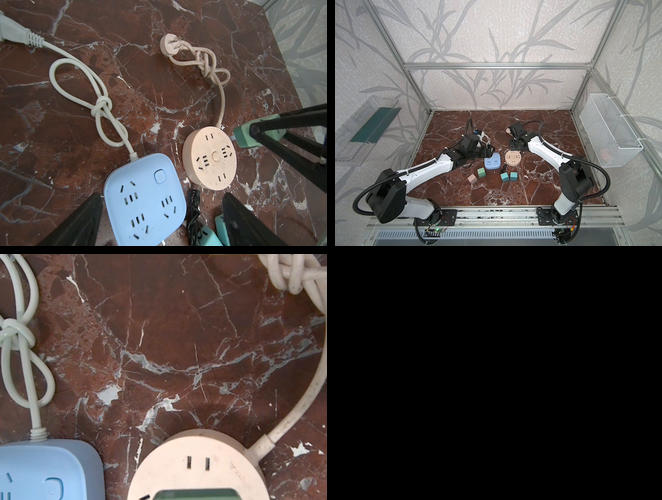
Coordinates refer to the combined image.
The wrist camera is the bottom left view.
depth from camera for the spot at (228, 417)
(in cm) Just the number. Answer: 19.4
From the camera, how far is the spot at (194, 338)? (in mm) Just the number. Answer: 204
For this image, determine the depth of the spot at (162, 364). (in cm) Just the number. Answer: 21.1
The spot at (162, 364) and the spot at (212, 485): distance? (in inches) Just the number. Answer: 3.7
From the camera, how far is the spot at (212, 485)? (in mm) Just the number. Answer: 166
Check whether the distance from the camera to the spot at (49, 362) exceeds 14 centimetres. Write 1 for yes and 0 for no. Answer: 1
